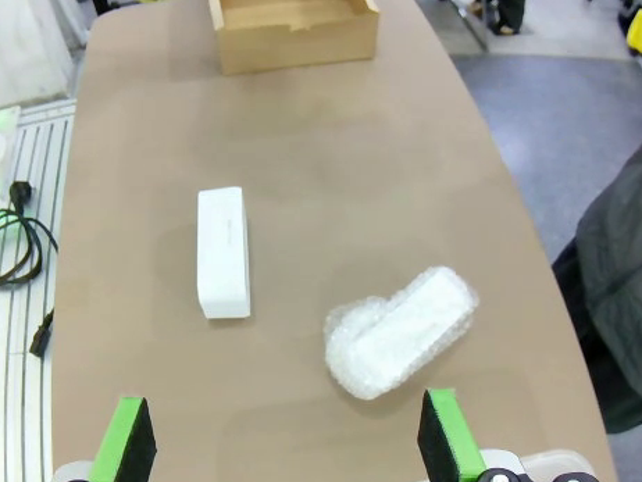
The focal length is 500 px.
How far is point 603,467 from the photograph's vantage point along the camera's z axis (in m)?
0.459

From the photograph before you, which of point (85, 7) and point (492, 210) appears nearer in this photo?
point (492, 210)

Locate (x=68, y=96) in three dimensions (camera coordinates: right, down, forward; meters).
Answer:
(-1.059, -0.629, 1.919)

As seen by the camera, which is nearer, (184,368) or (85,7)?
(184,368)

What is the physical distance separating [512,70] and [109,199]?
6.990 ft

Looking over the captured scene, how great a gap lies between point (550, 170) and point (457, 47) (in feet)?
2.548

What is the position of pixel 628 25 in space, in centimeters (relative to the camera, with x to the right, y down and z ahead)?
(194.0, -134.8, 256.2)

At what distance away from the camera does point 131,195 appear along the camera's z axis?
617mm

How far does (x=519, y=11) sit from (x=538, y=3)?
495mm

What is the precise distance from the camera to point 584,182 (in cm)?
189.2

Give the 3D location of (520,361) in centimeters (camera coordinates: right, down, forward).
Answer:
(22.3, 13.1, 52.4)

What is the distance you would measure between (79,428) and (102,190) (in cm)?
30.9

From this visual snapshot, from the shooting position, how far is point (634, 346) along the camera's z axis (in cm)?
63.7

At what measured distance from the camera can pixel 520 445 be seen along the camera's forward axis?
1.557ft

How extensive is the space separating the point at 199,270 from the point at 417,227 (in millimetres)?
269

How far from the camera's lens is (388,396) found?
1.641 ft

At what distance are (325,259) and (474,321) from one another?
0.183 meters

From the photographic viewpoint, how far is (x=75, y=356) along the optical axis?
50.3 centimetres

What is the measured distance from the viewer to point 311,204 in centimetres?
61.9

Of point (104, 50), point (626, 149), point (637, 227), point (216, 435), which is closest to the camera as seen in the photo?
point (216, 435)

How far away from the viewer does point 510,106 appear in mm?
2083

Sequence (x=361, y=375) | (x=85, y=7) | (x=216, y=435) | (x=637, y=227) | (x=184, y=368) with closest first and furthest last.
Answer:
1. (x=361, y=375)
2. (x=216, y=435)
3. (x=184, y=368)
4. (x=637, y=227)
5. (x=85, y=7)

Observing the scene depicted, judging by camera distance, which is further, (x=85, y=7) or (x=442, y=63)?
(x=85, y=7)
